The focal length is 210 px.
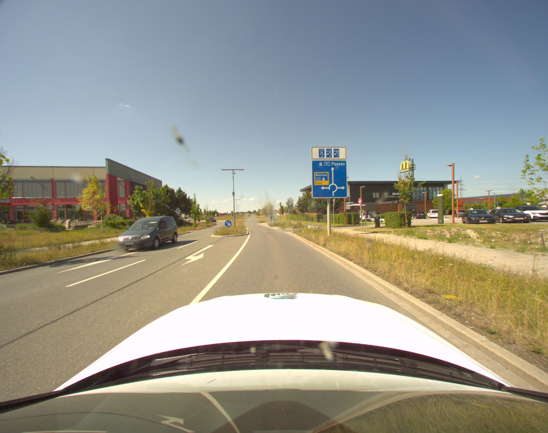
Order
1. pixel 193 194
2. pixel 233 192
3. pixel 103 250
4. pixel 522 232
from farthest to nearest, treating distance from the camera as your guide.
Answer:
pixel 193 194, pixel 233 192, pixel 522 232, pixel 103 250

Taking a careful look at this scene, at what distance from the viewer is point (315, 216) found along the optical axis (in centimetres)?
3841

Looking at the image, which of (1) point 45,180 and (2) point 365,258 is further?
(1) point 45,180

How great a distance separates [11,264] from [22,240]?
8.19 metres

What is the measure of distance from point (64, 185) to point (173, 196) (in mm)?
20132

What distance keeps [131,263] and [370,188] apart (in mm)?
55331

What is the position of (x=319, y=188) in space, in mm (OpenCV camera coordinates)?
(2867, -1843, 14083)

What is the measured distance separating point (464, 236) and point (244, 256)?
48.2 ft

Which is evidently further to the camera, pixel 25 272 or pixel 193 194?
pixel 193 194

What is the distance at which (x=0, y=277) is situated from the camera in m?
6.39

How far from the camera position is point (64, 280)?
18.4 feet

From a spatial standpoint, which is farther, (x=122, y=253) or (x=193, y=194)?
(x=193, y=194)

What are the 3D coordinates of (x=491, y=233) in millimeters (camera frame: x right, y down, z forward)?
(13915, 1183, 13360)

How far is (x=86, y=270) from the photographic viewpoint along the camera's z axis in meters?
6.77

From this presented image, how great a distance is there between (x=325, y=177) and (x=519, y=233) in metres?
12.6

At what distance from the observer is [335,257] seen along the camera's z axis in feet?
24.3

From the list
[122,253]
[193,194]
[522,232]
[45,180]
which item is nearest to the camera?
[122,253]

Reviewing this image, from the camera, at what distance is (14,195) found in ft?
27.0

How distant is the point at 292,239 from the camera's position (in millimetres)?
13785

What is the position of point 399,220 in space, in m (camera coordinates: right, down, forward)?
(10.55, 0.44, 17.85)

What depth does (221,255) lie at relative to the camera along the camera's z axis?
8.41 meters

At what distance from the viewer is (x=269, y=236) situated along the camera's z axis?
16.1m

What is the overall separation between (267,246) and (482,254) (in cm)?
819
